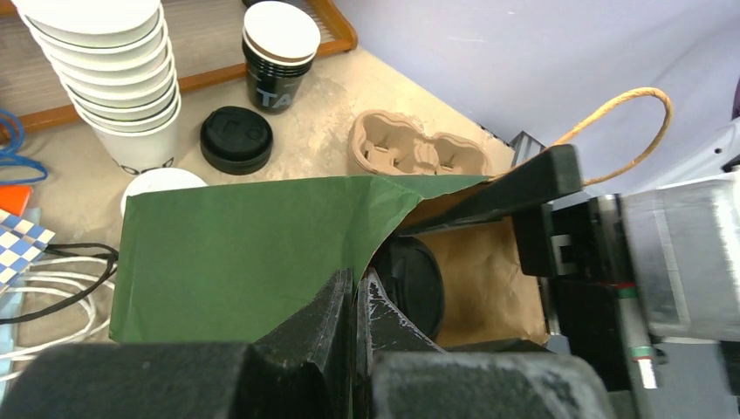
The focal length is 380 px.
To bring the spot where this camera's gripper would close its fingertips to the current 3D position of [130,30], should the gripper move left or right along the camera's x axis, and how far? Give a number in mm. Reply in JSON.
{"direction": "left", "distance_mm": 164}

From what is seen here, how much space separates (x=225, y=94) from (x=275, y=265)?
0.432 m

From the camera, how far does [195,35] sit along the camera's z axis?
545 millimetres

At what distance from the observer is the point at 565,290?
0.619 ft

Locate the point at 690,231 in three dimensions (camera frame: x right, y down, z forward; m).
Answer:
(0.085, 0.005, 0.100)

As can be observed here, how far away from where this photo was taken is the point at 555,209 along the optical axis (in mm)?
205

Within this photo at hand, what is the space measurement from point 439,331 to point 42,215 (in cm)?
41.5

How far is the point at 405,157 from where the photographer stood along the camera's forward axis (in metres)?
0.538

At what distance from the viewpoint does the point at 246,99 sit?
1.743 ft

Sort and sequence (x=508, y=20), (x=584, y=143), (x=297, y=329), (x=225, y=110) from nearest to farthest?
(x=297, y=329), (x=225, y=110), (x=508, y=20), (x=584, y=143)

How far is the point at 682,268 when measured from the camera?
0.102 m

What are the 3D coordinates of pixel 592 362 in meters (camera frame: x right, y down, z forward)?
(0.099, 0.068, 0.169)

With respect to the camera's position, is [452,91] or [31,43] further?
[452,91]

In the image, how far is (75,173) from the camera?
41.2cm

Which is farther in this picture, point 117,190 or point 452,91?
point 452,91

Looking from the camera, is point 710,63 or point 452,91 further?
point 452,91

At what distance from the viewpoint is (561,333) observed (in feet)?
0.649

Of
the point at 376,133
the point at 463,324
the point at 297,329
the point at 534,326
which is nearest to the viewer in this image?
the point at 297,329

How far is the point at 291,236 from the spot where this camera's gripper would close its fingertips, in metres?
0.038

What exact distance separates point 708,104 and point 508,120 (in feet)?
0.952

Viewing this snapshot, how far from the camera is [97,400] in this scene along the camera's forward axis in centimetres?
3.0

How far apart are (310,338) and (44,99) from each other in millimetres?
532

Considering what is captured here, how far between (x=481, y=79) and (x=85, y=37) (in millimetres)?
586

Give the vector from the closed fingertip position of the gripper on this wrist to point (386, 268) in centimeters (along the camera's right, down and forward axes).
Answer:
(1.5, 1.2, 10.1)

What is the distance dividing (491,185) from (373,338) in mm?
139

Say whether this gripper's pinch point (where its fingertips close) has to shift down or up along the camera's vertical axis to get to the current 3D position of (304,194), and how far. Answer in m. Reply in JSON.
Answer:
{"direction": "up", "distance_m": 0.033}

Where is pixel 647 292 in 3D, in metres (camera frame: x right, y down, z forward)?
(0.081, 0.024, 0.110)
